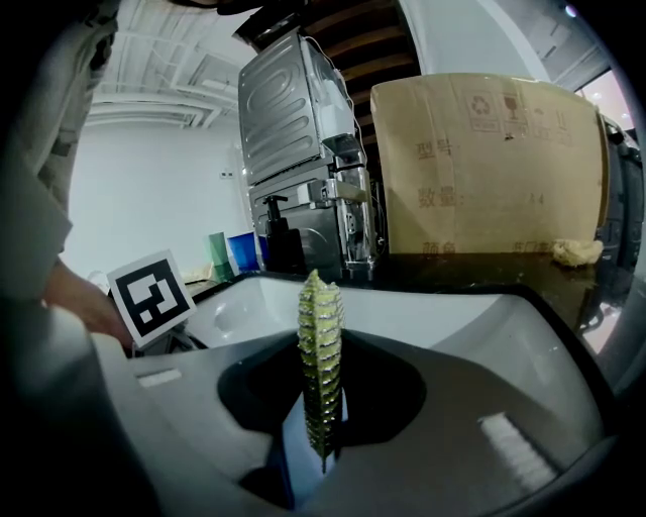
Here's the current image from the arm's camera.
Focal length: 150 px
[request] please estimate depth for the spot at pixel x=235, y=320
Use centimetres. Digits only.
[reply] 24.5
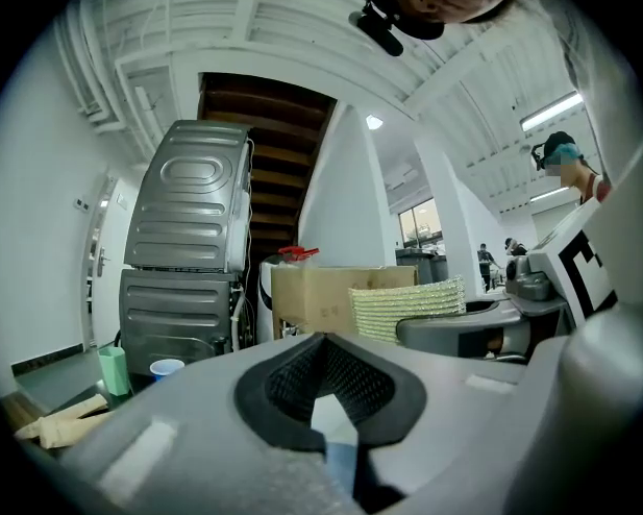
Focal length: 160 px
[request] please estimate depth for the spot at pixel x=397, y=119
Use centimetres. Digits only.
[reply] 117.4
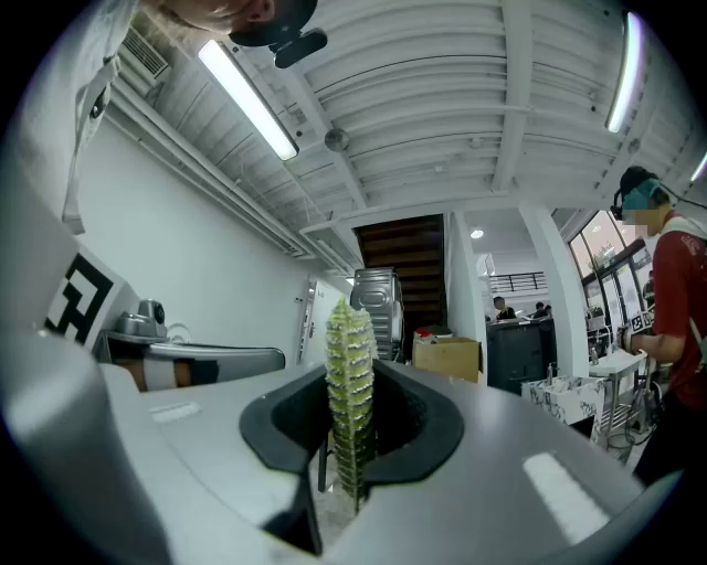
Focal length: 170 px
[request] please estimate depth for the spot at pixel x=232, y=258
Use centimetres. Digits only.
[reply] 200.3
